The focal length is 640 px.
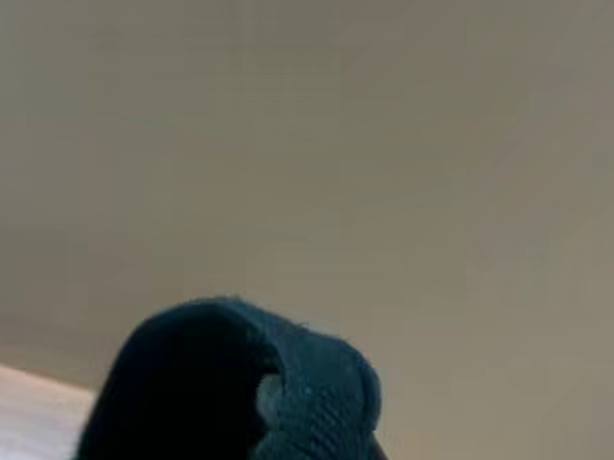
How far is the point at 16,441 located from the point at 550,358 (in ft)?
1.914

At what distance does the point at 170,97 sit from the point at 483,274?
0.877 feet

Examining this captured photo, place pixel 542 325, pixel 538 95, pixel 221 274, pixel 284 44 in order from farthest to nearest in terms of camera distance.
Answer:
pixel 221 274 > pixel 542 325 > pixel 284 44 > pixel 538 95

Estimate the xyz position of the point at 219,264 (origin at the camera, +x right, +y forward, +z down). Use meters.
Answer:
(-0.076, 0.569, 0.030)

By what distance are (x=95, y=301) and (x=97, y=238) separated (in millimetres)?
94

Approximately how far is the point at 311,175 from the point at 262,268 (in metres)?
0.115

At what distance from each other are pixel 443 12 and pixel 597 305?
0.793 ft

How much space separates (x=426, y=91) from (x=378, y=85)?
0.031 metres

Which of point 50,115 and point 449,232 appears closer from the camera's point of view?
point 449,232

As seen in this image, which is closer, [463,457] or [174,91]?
[174,91]

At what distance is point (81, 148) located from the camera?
1.766 feet

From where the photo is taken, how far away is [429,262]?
48.6 centimetres

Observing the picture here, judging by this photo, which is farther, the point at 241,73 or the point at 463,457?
the point at 463,457

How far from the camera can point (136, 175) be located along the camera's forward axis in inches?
21.11

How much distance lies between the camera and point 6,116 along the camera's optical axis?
54.7 centimetres

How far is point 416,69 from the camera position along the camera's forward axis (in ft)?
1.294

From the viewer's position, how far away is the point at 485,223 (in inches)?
17.58

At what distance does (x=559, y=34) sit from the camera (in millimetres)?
352

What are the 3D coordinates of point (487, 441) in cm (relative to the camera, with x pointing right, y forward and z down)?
(16.9, 59.4, 19.8)

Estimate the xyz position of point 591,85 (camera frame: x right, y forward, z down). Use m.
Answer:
(0.166, 0.363, -0.084)

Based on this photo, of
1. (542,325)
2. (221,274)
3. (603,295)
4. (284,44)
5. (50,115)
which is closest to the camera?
(284,44)

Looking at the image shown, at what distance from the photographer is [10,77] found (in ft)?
1.695

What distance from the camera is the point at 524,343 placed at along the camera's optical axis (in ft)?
1.647
